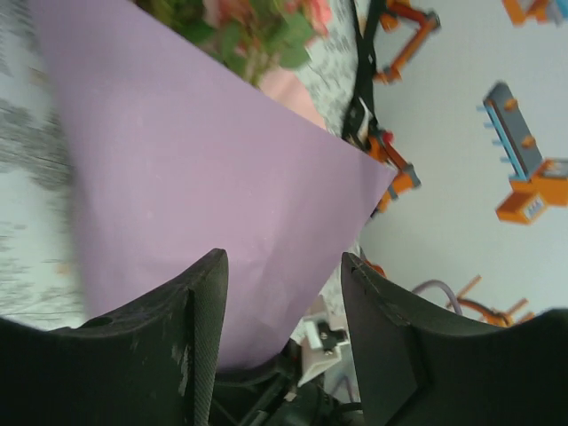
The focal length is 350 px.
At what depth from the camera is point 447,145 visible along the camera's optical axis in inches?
26.17

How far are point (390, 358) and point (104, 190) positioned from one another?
27.3cm

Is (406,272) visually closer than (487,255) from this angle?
No

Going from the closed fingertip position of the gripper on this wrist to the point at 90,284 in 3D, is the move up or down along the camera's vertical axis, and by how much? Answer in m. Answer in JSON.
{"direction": "down", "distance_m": 0.041}

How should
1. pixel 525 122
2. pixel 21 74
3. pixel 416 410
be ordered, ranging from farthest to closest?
pixel 525 122, pixel 21 74, pixel 416 410

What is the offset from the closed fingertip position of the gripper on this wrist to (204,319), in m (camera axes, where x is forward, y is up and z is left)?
(-0.040, -0.015, 0.025)

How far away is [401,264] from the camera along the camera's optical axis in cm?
77.3

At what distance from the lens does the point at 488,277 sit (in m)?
0.669

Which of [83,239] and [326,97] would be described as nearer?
[83,239]

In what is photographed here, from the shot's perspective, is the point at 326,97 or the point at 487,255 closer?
the point at 326,97

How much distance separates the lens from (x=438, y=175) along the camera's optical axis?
2.251 feet

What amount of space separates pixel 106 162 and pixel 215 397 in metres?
0.237

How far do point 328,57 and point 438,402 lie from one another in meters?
0.539

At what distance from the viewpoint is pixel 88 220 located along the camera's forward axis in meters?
0.281

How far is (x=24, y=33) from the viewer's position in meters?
0.227

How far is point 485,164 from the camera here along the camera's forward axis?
63.4 centimetres

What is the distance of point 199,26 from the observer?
316 millimetres

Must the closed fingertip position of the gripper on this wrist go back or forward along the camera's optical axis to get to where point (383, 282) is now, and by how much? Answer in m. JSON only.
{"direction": "back", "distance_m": 0.045}

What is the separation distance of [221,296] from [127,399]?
0.246 ft

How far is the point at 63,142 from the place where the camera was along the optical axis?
0.842 ft

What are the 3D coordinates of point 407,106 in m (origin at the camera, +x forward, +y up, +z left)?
(0.694, 0.216, -0.255)

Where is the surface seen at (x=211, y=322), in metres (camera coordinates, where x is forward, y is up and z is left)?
(0.119, -0.038, 0.024)

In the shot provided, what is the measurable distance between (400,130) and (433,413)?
716 millimetres

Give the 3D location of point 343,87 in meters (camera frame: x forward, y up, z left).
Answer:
(0.574, 0.209, -0.103)

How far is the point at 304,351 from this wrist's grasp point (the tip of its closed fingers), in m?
0.207

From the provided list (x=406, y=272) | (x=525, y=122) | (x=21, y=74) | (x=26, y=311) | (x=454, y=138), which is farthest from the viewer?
(x=406, y=272)

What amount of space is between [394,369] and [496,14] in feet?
2.319
